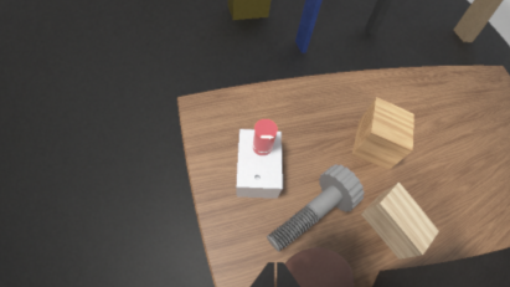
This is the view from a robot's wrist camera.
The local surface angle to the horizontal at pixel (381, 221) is 90 deg.
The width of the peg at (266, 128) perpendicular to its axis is 0.8 inches.
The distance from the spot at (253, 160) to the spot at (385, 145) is 5.7 inches.
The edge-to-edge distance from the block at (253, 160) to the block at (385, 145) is 3.6 inches.
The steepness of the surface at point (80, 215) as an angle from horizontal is 0 deg.
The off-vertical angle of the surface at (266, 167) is 90 deg.
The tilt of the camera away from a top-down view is 28 deg.
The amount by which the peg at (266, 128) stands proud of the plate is 1.4 inches.
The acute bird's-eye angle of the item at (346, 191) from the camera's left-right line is 36 deg.
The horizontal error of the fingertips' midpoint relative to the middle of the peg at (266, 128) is 4.5 inches.
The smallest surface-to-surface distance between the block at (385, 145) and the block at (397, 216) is 1.5 inches.
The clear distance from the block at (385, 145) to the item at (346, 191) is 1.8 inches.
